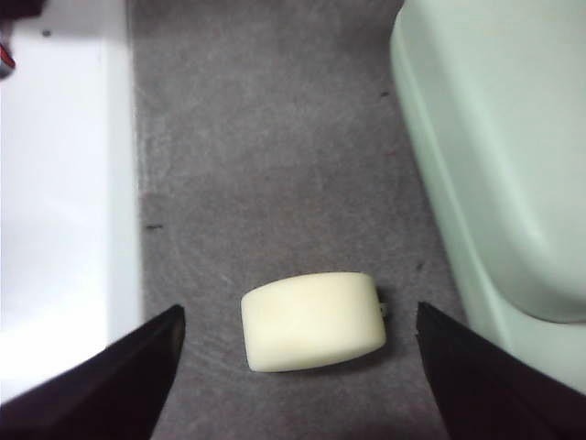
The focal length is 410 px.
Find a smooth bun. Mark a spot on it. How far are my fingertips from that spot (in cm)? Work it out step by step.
Where the fingertips would meet: at (303, 317), depth ≈ 12.3 cm
Smooth bun: at (313, 321), depth ≈ 16.5 cm
Forward = object depth - fingertip depth = 16.5 - 12.3 = 4.2 cm
Right of the fingertips ≈ 0.4 cm
Down from the fingertips ≈ 1.1 cm
Straight-line distance = √(forward² + right² + down²) = √(4.2² + 0.4² + 1.1²) = 4.4 cm
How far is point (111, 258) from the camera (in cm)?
21.6
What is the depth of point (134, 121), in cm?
24.6
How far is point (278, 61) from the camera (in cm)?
26.1
